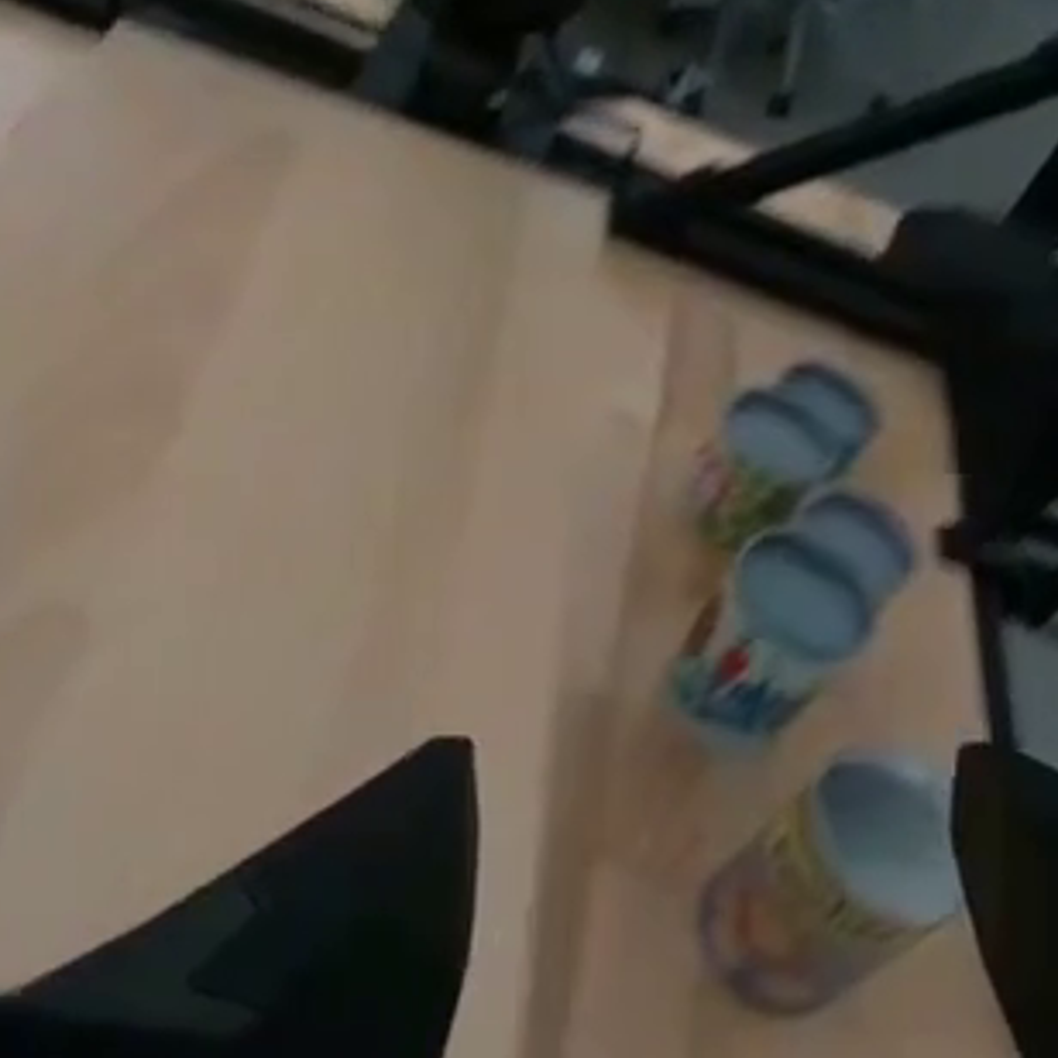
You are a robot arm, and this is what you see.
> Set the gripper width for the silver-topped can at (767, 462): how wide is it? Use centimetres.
roughly 5.3 centimetres
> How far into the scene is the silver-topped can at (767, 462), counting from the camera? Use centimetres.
Maybe 54.8 centimetres.
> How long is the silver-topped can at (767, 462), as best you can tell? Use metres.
About 0.078 metres.
